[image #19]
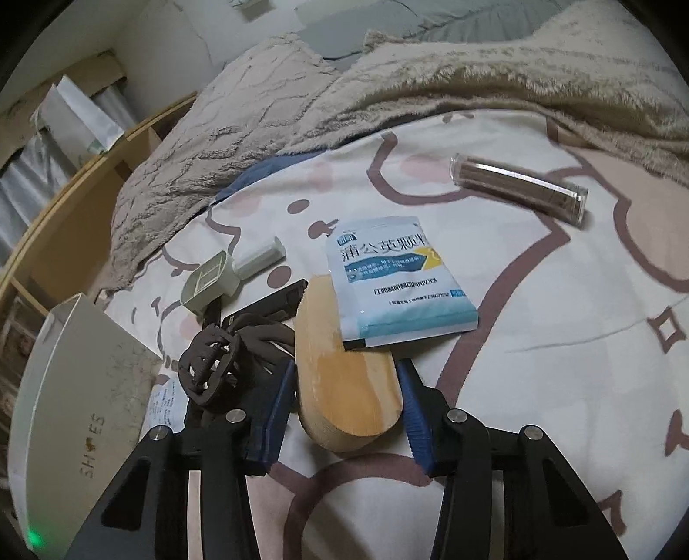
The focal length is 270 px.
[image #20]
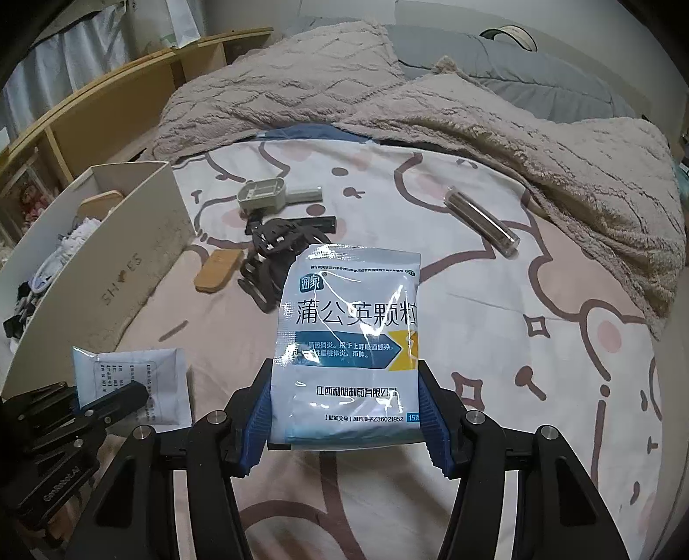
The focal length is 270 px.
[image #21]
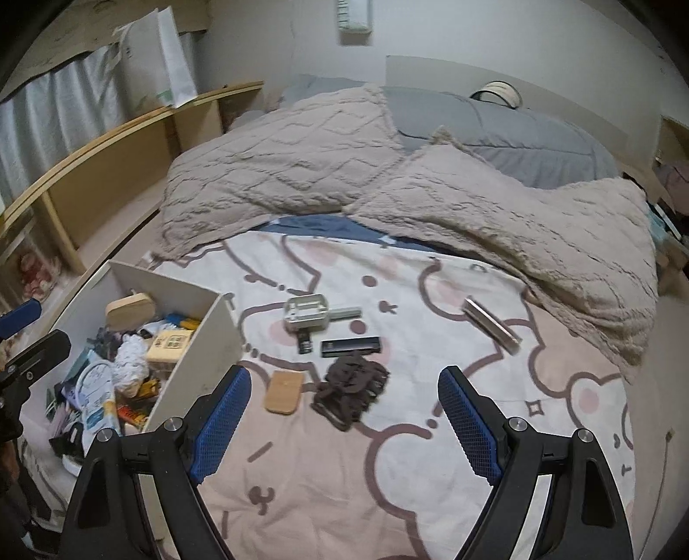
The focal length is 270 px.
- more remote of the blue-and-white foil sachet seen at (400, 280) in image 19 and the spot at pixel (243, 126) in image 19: The spot at pixel (243, 126) in image 19
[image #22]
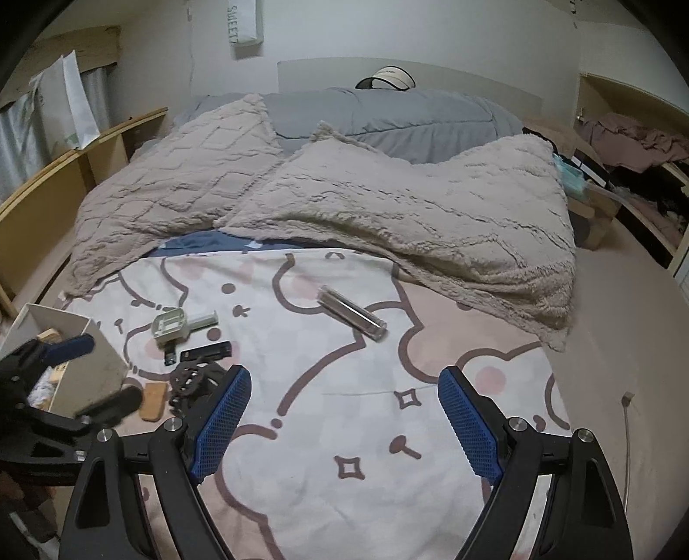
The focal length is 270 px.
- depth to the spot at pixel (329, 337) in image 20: 11 centimeters
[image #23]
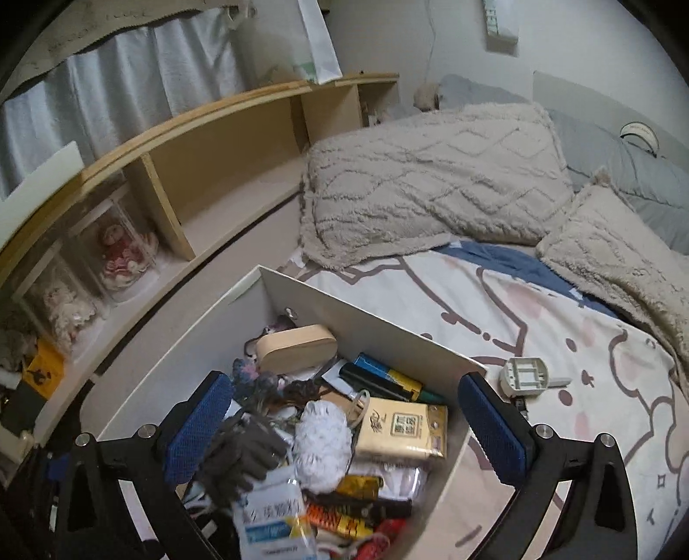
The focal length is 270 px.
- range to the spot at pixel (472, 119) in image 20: 34 centimeters
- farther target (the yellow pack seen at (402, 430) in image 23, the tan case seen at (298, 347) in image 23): The tan case
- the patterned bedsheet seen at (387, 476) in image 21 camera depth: 22 centimeters
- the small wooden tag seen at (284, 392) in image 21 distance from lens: 30 centimeters
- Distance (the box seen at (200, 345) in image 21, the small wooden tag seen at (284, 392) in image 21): 11 centimeters
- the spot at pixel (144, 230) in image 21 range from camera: 60 centimeters
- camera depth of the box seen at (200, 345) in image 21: 24 centimeters
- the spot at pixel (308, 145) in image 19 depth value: 34 centimeters
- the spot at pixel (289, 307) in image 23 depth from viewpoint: 32 centimeters
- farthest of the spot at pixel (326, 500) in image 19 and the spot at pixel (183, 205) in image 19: The spot at pixel (183, 205) in image 19
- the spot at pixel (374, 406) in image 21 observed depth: 28 centimeters
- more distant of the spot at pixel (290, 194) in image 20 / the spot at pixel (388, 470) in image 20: The spot at pixel (290, 194) in image 20
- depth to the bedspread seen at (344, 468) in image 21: 23 centimeters
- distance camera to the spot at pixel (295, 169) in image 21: 58 centimeters
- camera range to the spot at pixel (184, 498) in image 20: 12 centimeters
